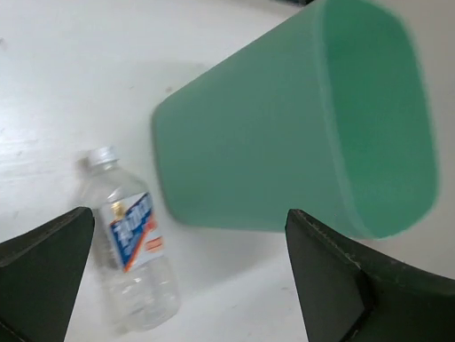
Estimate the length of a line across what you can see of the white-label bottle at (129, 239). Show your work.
Physical span ≈ 21.3 cm
Endpoints: (102, 147), (155, 326)
Apparent span = √((155 − 102)² + (326 − 147)²) = 187 px
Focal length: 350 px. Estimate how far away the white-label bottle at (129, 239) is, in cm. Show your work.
Distance = focal length × physical span / apparent span = 350 × 21.3 / 187 = 39.9 cm
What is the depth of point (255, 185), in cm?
31.6
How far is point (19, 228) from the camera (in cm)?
34.3
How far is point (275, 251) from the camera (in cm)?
57.1
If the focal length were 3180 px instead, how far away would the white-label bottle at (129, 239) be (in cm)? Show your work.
Distance = focal length × physical span / apparent span = 3180 × 21.3 / 187 = 362.2 cm
